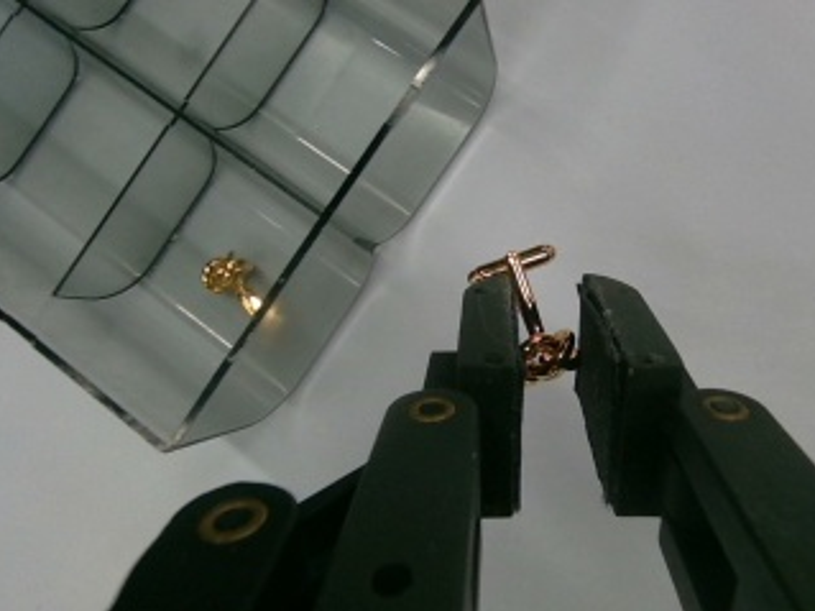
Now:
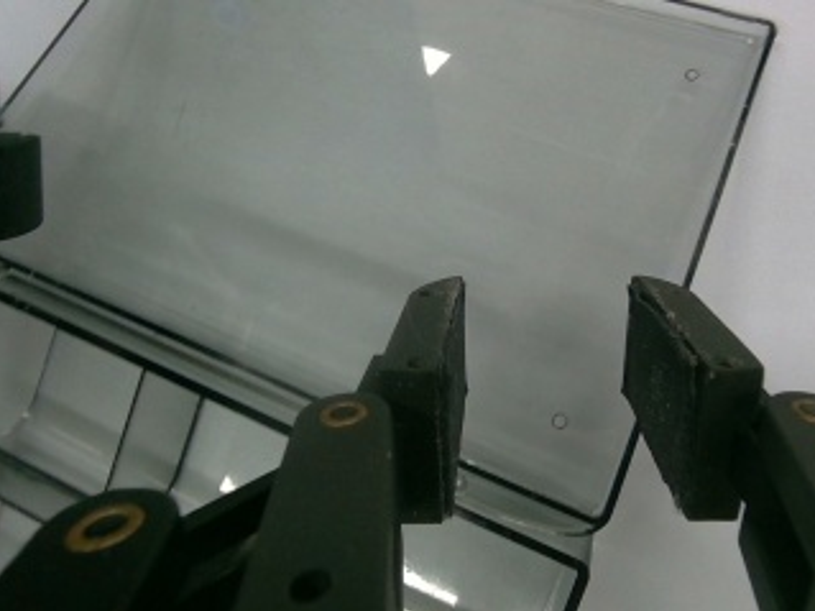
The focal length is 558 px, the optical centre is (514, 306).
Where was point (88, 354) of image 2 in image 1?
out of view
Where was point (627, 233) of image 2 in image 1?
out of view
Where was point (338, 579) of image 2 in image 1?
on the gripper
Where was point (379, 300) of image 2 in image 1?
out of view
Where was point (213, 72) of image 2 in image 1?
out of view
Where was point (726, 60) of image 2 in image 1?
out of view
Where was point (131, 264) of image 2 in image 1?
out of view
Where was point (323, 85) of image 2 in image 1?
out of view
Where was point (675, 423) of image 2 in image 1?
on the gripper
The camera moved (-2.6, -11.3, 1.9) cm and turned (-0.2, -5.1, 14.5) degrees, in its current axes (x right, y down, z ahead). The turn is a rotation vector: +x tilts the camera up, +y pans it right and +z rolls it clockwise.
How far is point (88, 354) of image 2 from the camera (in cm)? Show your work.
Same point in image 1: out of view, so can't triangulate
Depth: about 17.6 cm
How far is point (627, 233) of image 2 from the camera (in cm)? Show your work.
Same point in image 1: out of view, so can't triangulate
Depth: about 14.4 cm
